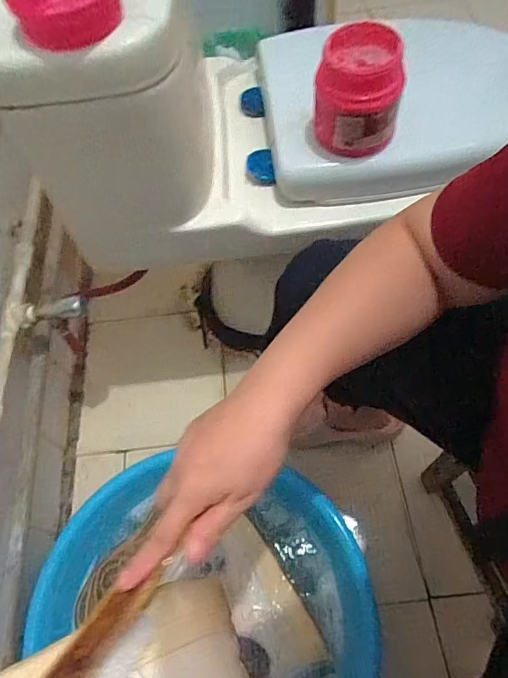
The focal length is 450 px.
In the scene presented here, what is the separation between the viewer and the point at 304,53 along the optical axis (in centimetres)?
71.9

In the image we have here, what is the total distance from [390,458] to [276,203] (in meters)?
0.512

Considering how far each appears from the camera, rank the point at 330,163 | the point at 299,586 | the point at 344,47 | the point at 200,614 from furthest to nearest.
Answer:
1. the point at 299,586
2. the point at 330,163
3. the point at 344,47
4. the point at 200,614

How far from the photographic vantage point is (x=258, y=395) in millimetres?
309

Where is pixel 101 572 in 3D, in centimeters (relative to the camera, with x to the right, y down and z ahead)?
(-22.8, 34.9, 67.5)

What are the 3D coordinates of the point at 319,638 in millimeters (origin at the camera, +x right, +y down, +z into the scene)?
(92, 421, 634)

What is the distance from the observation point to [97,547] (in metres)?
0.698

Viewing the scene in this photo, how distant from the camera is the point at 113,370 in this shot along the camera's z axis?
1064mm

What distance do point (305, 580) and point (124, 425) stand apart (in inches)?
17.56

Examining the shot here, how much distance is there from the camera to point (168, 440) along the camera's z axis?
88.5 centimetres

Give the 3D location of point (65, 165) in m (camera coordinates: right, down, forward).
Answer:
(-0.204, -0.188, 0.489)

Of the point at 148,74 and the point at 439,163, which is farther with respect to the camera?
the point at 439,163

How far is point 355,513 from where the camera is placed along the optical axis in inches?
32.24

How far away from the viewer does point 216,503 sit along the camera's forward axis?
12.00 inches

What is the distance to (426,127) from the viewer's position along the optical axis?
1.793ft

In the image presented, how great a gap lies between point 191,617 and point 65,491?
2.052ft

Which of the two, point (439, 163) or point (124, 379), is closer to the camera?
point (439, 163)

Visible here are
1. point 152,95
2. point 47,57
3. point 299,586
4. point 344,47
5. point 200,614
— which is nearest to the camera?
point 200,614

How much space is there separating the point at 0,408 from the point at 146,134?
0.398m

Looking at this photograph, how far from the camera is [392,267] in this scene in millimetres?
365

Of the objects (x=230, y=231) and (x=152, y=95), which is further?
(x=230, y=231)

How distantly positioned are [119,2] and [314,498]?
66.6cm

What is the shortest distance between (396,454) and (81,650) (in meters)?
0.665
